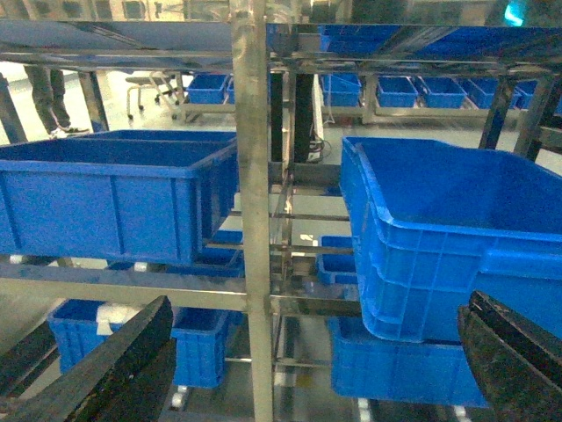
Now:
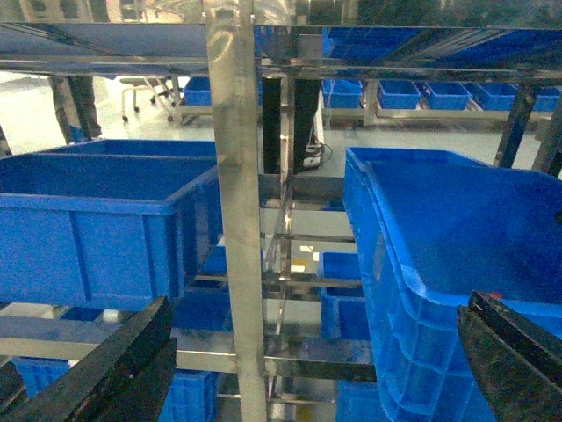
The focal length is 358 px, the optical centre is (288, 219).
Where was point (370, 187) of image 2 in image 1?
[359, 163]
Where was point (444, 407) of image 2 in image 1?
[411, 318]
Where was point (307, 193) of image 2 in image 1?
[307, 179]
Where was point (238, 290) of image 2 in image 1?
[250, 235]
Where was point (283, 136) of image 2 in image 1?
[284, 129]
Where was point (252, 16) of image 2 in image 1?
[264, 16]
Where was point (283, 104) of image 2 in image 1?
[284, 98]
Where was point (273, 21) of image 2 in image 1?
[280, 19]
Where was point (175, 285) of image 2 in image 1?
[194, 242]
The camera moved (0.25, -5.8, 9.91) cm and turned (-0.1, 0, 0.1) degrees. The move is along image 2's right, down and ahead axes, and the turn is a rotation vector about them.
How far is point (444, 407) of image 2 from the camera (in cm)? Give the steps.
Same point in image 1: (411, 318)
Lens distortion: small
Corrected for the turn = (411, 318) rotated by (0.1, 0, -0.1) degrees = (411, 317)
Parallax in y = 317 - 407 = -90 px
Pixels from centre = 317 - 219 = 98 px
Depth = (focal length * move down - pixels from centre * move ahead) / parallax = (358 * (-5.8) - 98 * 9.91) / (-90) = (-2076.4 - 971.18) / (-90) = -3047.58 / (-90) = 33.9 cm
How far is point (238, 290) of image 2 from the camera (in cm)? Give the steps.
Same point in image 1: (250, 235)
Lens distortion: small
Corrected for the turn = (250, 235) rotated by (0.1, 0, -0.1) degrees = (250, 234)
Parallax in y = 234 - 290 = -56 px
Pixels from centre = 234 - 219 = 15 px
Depth = (focal length * move down - pixels from centre * move ahead) / parallax = (358 * (-5.8) - 15 * 9.91) / (-56) = (-2076.4 - 148.65) / (-56) = -2225.05 / (-56) = 39.7 cm
